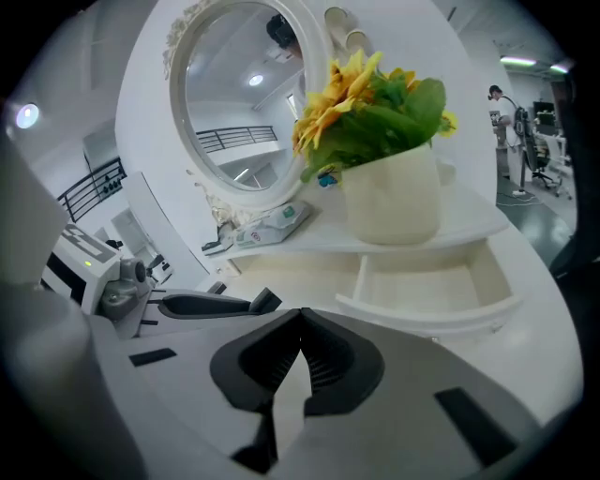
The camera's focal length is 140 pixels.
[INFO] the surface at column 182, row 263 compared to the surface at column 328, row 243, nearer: surface at column 328, row 243
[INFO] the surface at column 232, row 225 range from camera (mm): 464
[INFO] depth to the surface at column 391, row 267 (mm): 174
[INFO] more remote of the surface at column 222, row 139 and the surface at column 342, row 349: surface at column 222, row 139
